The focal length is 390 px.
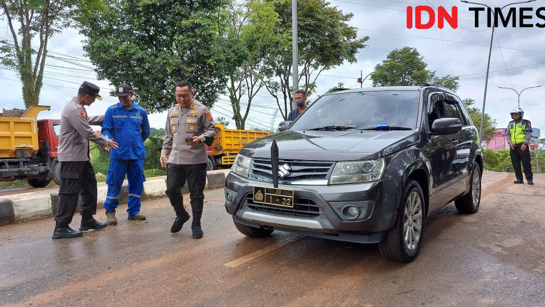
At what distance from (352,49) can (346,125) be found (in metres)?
23.0

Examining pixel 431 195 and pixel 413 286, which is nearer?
pixel 413 286

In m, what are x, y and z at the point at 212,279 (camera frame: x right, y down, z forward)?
(-0.50, 1.04, 3.23)

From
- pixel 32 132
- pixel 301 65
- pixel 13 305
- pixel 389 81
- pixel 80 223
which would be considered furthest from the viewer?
pixel 389 81

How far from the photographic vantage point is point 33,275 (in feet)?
11.5

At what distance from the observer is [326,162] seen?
3229 mm

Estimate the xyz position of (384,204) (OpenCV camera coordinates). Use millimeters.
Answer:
(899, 408, 3148)

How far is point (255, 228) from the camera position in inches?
168

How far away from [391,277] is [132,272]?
2247 mm

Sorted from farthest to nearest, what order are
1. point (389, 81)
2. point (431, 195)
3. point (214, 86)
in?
point (389, 81) → point (214, 86) → point (431, 195)

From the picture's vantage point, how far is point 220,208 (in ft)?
21.7

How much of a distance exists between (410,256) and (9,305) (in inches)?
128

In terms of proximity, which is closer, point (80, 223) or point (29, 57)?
point (80, 223)

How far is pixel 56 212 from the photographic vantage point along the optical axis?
626cm

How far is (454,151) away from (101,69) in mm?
16276

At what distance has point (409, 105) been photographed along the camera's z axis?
4.28 m

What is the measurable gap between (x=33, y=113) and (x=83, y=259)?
844 centimetres

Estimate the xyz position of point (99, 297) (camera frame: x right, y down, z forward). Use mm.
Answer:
(-1300, 1086, 2963)

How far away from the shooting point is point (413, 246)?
143 inches

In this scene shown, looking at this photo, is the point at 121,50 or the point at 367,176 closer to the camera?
the point at 367,176

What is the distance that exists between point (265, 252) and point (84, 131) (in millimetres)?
2682

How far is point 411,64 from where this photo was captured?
35236 mm

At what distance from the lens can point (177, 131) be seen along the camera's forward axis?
467 centimetres
